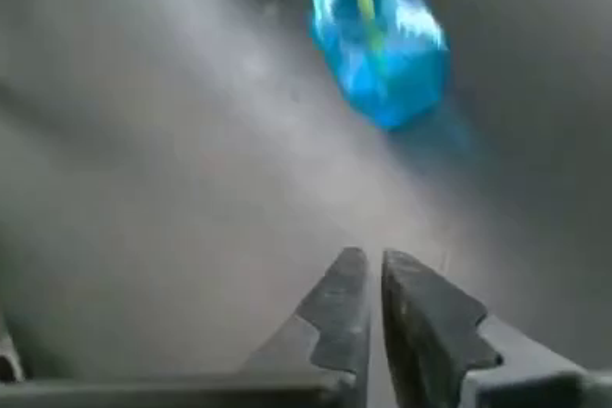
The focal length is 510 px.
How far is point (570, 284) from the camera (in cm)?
32.3
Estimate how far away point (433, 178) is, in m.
0.367
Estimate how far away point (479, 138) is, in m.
0.365
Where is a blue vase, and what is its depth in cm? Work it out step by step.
Location: (389, 63)
Endpoints: (328, 63), (426, 7)
Apparent size = sqrt((426 - 328)**2 + (63 - 7)**2) = 113 px
Real size ~ 6.8 cm
Depth = focal length * real size / apparent size = 510 * 6.8 / 113 = 30.7 cm
